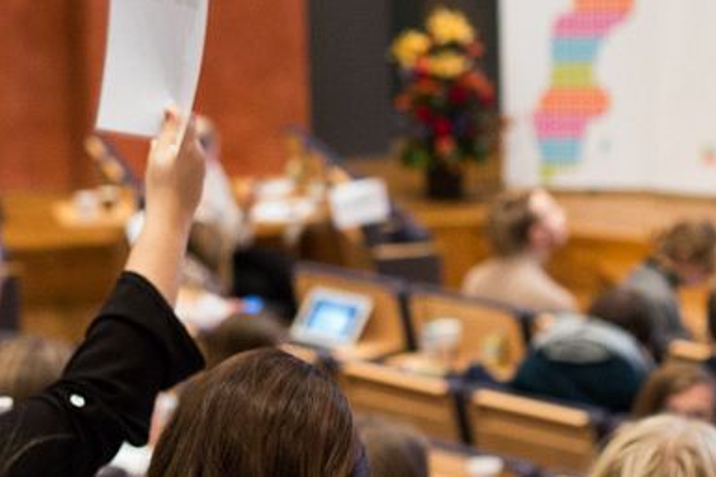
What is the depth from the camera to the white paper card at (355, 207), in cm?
1348.0
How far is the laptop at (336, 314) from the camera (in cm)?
1181.8
